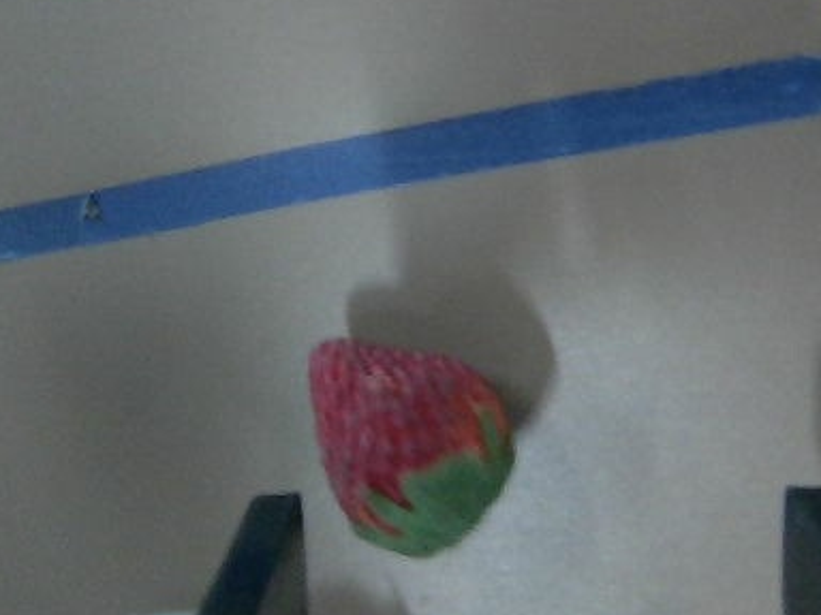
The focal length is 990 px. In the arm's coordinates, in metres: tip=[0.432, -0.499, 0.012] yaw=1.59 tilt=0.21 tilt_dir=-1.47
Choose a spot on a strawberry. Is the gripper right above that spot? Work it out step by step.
Strawberry: at (411, 428)
Where the gripper would land: (553, 491)
Error right in the image ~ -0.018 m
Error up in the image ~ 0.021 m
Image right, in the arm's axes = (cos(yaw), sin(yaw)) = (cos(1.59), sin(1.59)) = (-0.019, 1.000)
Image up, in the arm's axes = (-sin(yaw), cos(yaw)) = (-1.000, -0.019)
Move = error right * image right + error up * image up = -0.018 * (-0.019, 1.000) + 0.021 * (-1.000, -0.019) = (-0.021, -0.018) m
New position = tip + move = (0.432, -0.499) + (-0.021, -0.018) = (0.411, -0.517) m
Distance to move = sqrt((-0.021)**2 + (-0.018)**2) = 0.028 m
Lined up (within 0.02 m)? 0.028 >= 0.02, so no
